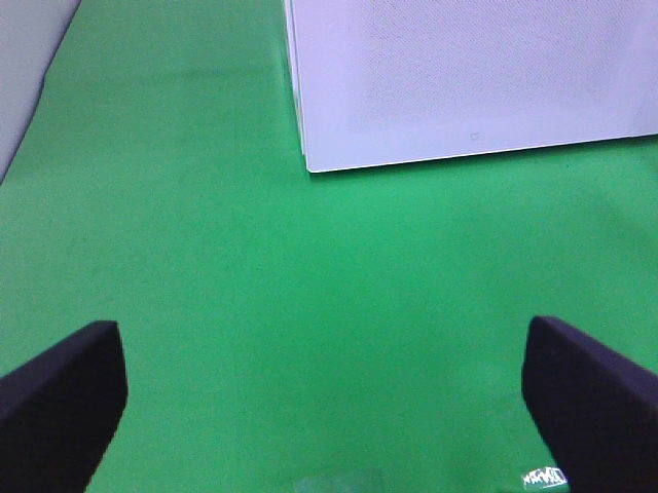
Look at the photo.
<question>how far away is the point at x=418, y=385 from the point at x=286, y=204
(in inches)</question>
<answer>approx. 8.8 inches</answer>
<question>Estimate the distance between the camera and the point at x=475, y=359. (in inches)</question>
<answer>approx. 15.5 inches</answer>
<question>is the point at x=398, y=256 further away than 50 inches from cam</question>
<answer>no</answer>
